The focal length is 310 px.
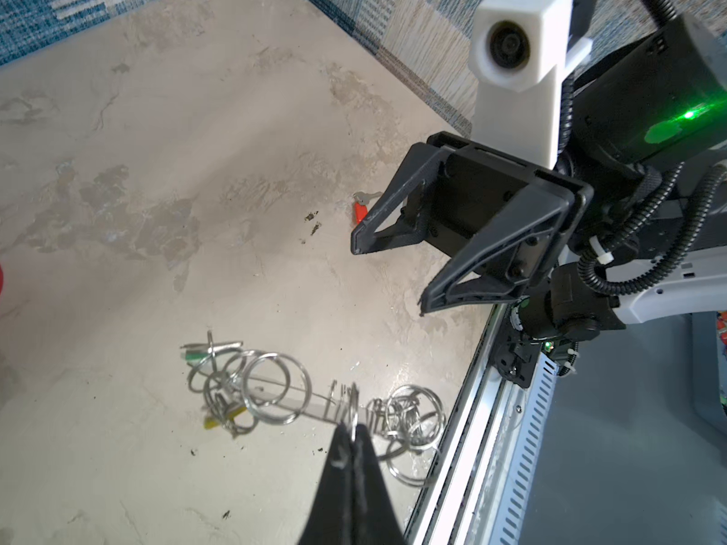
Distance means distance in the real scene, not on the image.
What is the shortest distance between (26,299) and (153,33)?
395 millimetres

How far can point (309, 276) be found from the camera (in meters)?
0.411

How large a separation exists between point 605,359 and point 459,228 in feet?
1.726

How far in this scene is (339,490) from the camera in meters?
0.070

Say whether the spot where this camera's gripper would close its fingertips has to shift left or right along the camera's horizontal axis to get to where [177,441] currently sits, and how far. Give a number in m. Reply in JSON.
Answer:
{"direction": "left", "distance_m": 0.185}

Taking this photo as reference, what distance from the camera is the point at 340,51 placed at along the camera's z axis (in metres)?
0.571

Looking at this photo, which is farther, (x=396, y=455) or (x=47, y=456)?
(x=396, y=455)

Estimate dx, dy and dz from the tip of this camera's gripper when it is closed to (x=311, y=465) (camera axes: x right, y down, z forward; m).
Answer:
(-0.053, 0.153, 0.250)

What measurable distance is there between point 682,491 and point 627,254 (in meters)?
0.528

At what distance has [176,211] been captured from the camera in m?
0.374

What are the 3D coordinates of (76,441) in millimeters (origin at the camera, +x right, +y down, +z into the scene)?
(-271, 150, 280)

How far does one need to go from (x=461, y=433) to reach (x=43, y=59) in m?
0.722

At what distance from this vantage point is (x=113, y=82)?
39.4 cm

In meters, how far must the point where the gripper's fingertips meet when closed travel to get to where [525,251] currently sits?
0.136

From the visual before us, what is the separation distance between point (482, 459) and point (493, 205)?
1.213 ft

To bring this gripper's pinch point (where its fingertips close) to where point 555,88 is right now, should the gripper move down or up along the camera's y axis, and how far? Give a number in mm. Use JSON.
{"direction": "up", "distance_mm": 129}

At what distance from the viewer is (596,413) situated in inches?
20.26

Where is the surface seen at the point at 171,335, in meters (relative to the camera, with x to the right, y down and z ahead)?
(-0.215, 0.065, 0.333)

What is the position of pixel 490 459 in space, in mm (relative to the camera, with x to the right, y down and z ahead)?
(169, 234, 427)

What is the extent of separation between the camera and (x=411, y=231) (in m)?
0.213

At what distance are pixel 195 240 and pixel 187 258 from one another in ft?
0.075

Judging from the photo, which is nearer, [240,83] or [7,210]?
[7,210]

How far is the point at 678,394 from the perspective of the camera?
593mm

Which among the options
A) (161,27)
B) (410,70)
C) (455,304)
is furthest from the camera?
(410,70)

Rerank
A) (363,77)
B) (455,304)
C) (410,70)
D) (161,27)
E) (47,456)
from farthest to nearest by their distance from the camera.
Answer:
(410,70) → (363,77) → (161,27) → (47,456) → (455,304)

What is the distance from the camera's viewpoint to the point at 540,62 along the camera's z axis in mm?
132

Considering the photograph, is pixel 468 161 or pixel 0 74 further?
pixel 0 74
